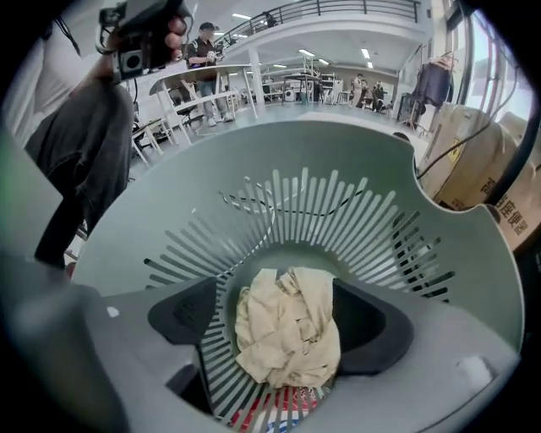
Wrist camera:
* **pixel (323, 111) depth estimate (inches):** 64.7
